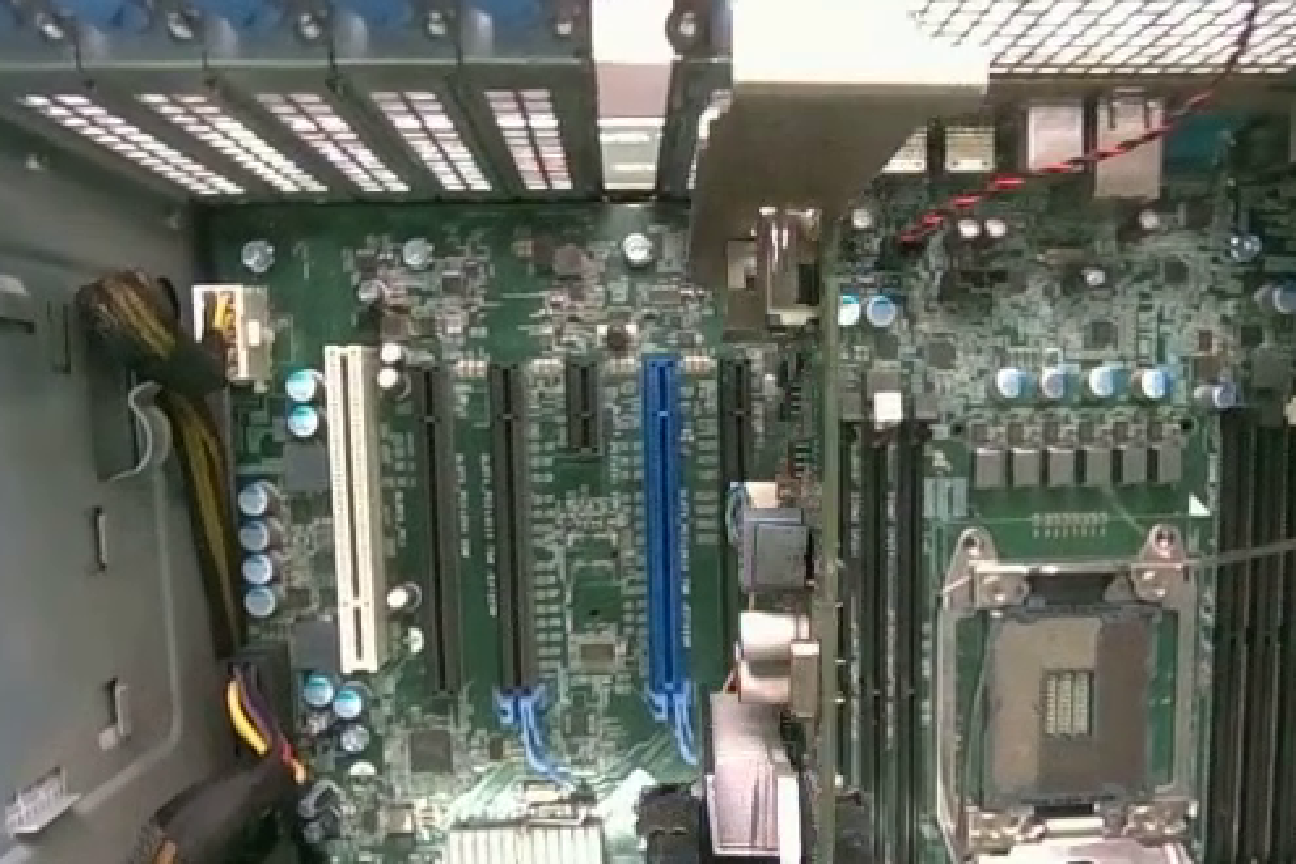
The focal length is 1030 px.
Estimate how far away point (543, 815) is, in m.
0.29
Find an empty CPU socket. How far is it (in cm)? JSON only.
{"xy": [1064, 684], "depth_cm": 29.5}
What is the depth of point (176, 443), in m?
0.25
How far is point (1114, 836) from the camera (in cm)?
29.5
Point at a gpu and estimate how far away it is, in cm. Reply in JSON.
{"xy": [755, 778], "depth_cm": 13.3}
